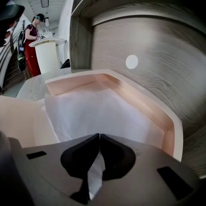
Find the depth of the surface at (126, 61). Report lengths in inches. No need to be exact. 8 in from the camera.
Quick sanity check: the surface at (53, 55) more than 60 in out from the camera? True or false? false
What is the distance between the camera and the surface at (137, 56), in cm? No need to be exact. About 16 cm from the camera.
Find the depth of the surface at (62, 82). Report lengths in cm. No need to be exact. Approximately 14 cm.
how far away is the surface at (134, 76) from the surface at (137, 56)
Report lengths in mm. Estimated: 66 mm.
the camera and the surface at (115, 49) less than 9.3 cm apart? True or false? false
